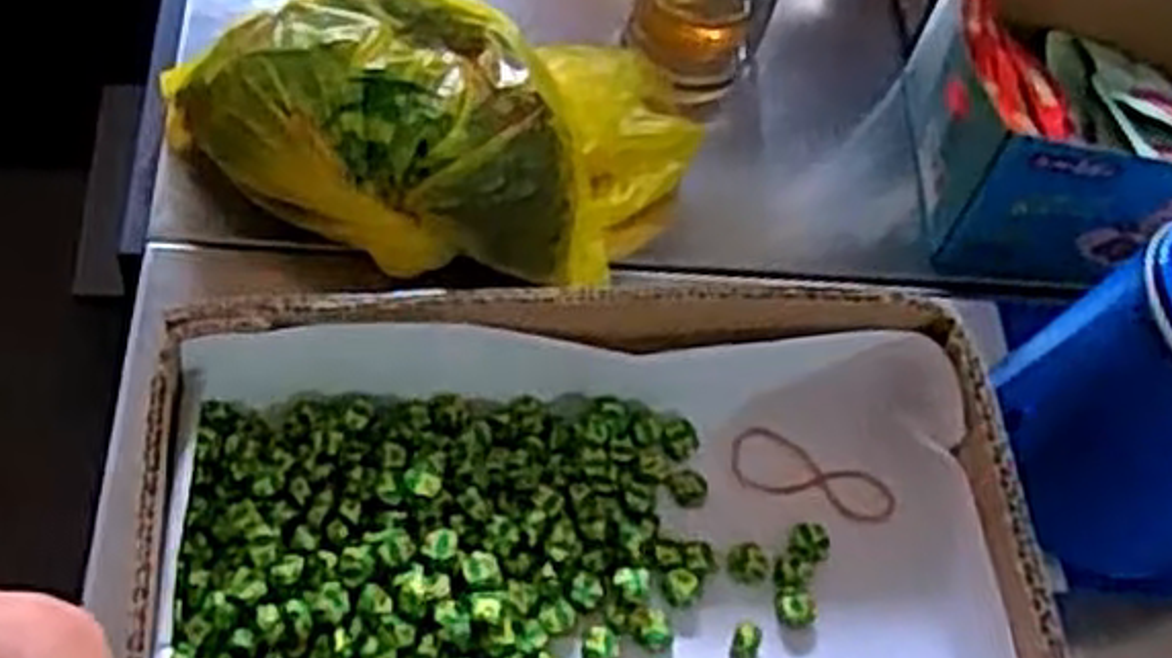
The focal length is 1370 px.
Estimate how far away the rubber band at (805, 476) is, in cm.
49.2
